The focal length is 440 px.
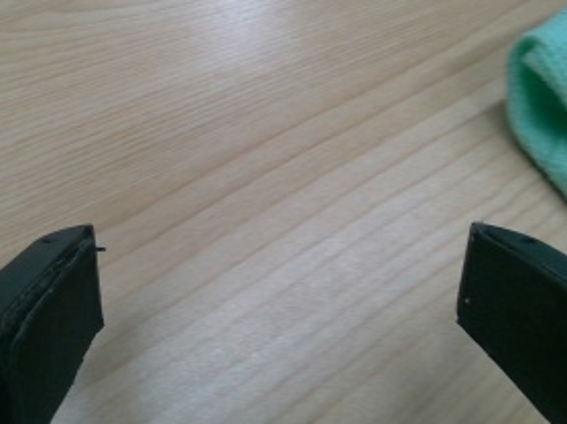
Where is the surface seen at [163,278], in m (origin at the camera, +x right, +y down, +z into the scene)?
(-0.033, 0.018, 0.116)

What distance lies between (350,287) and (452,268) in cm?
3.1

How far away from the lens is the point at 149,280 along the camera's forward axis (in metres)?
0.115

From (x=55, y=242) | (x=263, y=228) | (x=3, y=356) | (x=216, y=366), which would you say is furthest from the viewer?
(x=263, y=228)

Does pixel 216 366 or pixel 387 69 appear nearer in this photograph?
pixel 216 366

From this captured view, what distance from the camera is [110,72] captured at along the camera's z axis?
153 mm

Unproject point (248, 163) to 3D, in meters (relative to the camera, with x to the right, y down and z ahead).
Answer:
(-0.011, -0.015, 0.140)

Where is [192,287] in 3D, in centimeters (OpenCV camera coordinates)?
(-2.5, 2.0, 11.6)

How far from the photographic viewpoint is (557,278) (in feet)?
0.249

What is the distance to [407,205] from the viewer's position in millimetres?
140

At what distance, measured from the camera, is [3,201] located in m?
0.120

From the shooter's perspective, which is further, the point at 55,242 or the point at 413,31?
the point at 413,31

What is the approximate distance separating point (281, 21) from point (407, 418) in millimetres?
148

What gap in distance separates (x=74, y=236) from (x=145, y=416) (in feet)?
0.156

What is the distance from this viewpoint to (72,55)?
155 mm

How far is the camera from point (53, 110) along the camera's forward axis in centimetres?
14.1

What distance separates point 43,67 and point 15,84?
0.012 metres

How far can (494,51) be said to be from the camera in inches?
7.27

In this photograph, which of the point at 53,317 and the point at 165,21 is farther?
the point at 165,21

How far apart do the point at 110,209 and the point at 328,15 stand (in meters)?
0.121

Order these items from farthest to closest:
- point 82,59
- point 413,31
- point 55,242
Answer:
point 413,31 > point 82,59 > point 55,242

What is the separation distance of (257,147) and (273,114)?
1.6 centimetres

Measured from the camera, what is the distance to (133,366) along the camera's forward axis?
0.338 ft
